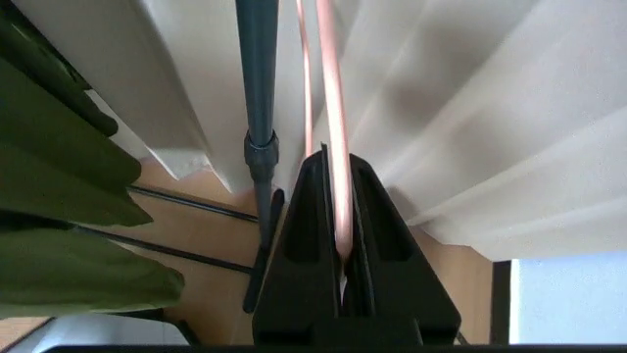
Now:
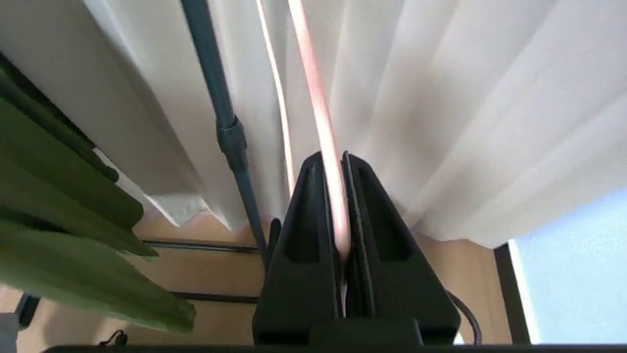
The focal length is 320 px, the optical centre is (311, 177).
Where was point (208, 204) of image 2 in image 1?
[211, 162]
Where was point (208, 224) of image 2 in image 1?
[208, 181]
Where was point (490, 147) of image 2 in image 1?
[537, 179]
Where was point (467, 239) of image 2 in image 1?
[470, 247]
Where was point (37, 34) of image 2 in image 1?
out of view
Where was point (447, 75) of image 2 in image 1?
[526, 100]
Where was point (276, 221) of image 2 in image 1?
[280, 192]
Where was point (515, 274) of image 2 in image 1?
[510, 291]
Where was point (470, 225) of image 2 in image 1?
[479, 236]
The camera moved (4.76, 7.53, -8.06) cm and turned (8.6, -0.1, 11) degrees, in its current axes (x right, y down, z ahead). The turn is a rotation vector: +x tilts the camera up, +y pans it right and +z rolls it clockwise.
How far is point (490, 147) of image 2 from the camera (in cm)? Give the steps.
In image 1: (537, 179)
Lens distortion: small
Without the rotation = (537, 179) rotated by (-8.6, 0.1, -11) degrees = (539, 183)
Shift in x = 539 - 490 = 49 px
Pixels from centre = 539 - 311 = 228 px
Depth = (focal length × move right - pixels from centre × move ahead) / shift = (320 × 4.76 - 228 × (-8.06)) / 49 = (1523.2 - (-1837.68)) / 49 = 3360.88 / 49 = 68.6 cm
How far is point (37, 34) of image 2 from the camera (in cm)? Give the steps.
In image 1: out of view, so can't triangulate
Depth ≈ 43.6 cm
